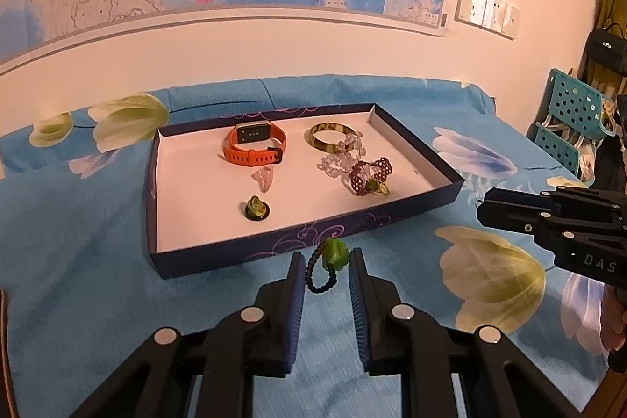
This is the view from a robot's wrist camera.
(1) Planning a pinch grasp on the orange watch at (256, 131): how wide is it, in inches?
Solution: Approx. 2.9in
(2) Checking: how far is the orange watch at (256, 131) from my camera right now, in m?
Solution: Approx. 0.329m
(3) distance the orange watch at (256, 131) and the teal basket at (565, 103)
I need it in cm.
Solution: Approx. 101.8cm
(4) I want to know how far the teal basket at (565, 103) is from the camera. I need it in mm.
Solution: Approx. 709mm
